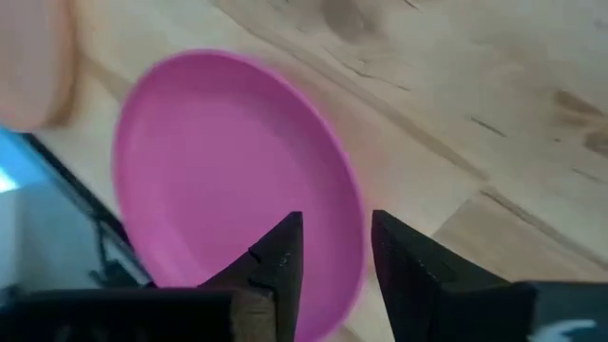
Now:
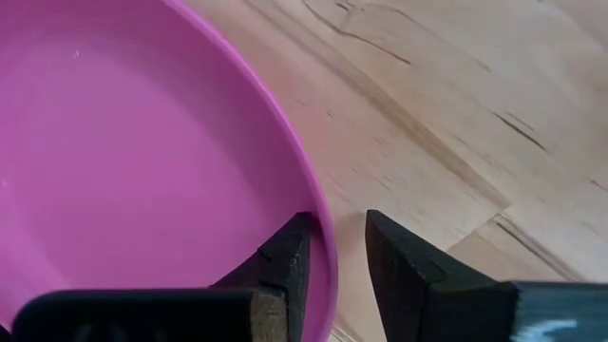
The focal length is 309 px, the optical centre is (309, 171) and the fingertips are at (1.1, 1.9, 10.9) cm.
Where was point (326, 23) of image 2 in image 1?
[352, 70]
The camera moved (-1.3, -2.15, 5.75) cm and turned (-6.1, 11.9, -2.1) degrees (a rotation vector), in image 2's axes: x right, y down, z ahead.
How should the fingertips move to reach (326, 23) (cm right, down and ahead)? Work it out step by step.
Same point in image 1: (352, 70)
Lens distortion: small
Corrected for the turn = (352, 70) rotated by (6.1, -11.9, 2.1) degrees = (292, 34)
Parallax in x = 292 - 326 = -34 px
Pixels from centre = 292 - 309 = -17 px
Depth = (focal length × move right - pixels from centre × move ahead) / parallax = (309 × (-1.3) - (-17) × 5.75) / (-34) = (-401.7 - (-97.75)) / (-34) = -303.95 / (-34) = 8.9 cm
Right of the camera = (x - centre x) × depth / focal length = (326 - 309) × 8.9 / 309 = 0.5 cm
Down from the camera = (y - centre y) × depth / focal length = (23 - 171) × 8.9 / 309 = -4.3 cm
From the fingertips = (right, down, depth) - fingertips = (0.5, -4.3, 8.9) - (1.1, 1.9, 10.9) = (-0.6, -6.2, -2.0) cm
Between the fingers? no
